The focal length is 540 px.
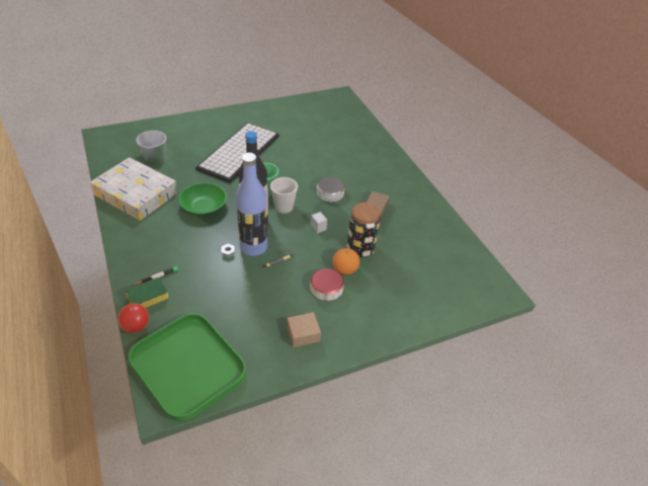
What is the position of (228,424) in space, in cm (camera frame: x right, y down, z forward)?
(-35.8, 68.1, 203.1)

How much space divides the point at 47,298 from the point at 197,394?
832 mm

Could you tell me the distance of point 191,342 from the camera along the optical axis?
126.5cm

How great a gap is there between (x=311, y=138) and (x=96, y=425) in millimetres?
1311

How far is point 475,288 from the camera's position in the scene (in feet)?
4.723

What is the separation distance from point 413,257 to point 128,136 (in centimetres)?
104.5

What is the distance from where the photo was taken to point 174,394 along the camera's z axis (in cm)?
117.1

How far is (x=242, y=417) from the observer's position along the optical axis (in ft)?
6.740

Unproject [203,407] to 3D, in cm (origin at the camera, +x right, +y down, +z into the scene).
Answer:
(-25.5, 34.6, 114.2)

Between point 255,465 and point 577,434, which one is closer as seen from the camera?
point 255,465

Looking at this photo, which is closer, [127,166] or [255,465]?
[127,166]

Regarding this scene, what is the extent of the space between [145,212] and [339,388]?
1075mm

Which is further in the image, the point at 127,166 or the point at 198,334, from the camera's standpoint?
the point at 127,166

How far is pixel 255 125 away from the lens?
6.300 feet

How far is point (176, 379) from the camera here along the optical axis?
3.927ft

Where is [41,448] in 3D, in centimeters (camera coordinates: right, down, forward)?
(-63.7, 46.1, 122.1)

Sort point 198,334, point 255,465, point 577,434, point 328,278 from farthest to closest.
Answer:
point 577,434 > point 255,465 > point 328,278 > point 198,334

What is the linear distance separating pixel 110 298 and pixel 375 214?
1.510m

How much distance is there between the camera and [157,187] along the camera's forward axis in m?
1.578

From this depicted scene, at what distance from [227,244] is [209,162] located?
376 mm

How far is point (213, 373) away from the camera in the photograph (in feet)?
3.979

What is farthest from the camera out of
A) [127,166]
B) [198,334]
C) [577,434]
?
[577,434]

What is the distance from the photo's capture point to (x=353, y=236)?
1444mm
